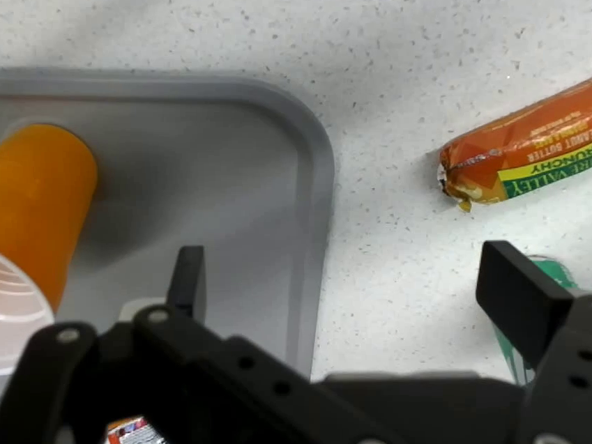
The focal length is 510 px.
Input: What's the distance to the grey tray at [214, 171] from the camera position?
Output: Roughly 30.7 centimeters.
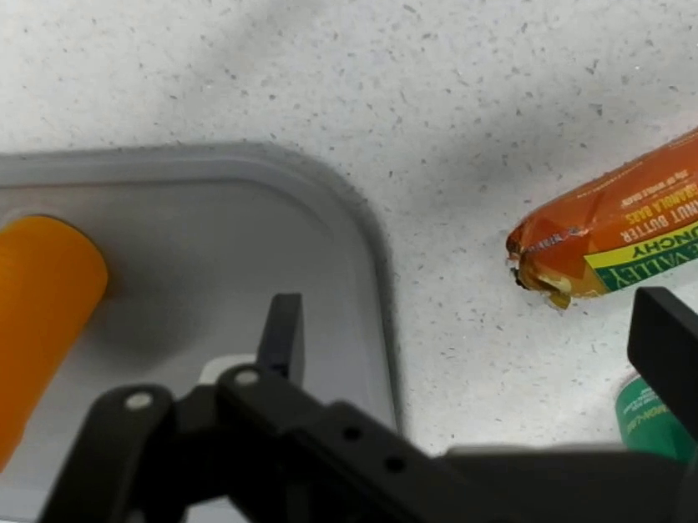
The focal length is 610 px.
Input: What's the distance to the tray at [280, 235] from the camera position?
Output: Roughly 28.3 centimeters.
